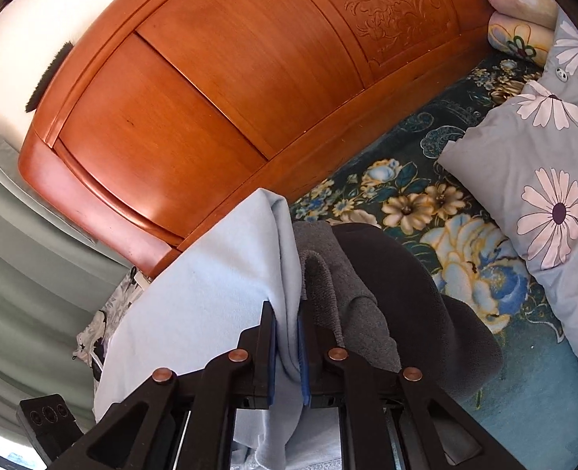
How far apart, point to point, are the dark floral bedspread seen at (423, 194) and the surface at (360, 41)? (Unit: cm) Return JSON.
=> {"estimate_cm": 32.6}
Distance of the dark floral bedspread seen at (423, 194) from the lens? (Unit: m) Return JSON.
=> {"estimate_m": 0.388}
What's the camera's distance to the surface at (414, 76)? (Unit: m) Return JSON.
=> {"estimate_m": 0.437}
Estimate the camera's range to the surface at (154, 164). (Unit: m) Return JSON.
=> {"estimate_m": 0.397}
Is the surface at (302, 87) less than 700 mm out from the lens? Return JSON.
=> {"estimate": true}
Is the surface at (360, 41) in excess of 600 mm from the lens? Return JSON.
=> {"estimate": false}
